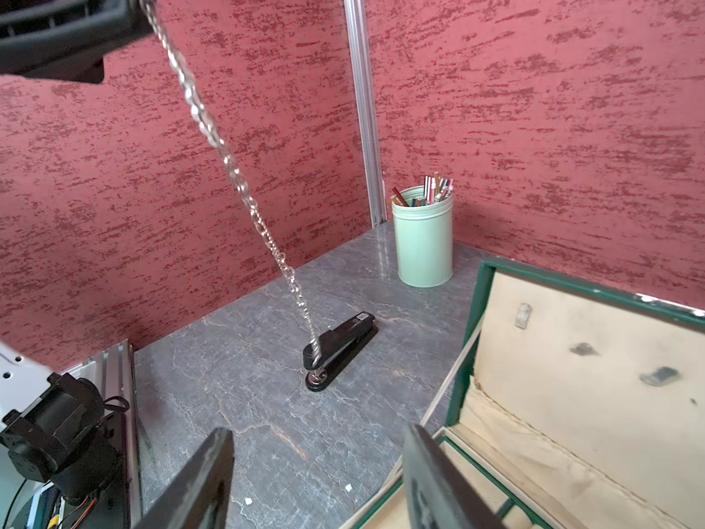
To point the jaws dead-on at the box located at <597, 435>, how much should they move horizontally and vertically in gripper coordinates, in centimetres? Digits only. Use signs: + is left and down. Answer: [-21.4, 12.1]
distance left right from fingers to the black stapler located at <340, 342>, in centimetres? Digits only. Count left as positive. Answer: -4.0
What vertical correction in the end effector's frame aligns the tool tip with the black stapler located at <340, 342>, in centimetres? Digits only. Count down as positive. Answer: 21.6
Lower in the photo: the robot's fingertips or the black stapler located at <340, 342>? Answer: the robot's fingertips
